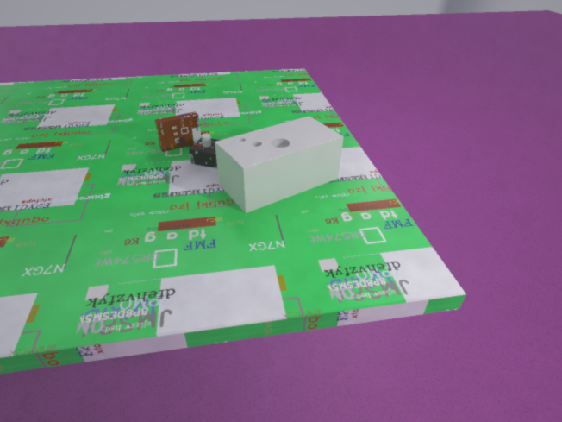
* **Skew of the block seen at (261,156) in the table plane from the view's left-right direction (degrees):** 33
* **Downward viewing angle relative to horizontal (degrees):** 38
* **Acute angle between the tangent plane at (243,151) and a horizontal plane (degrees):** 0
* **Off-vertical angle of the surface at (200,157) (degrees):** 0
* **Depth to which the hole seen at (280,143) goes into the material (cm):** 1.1
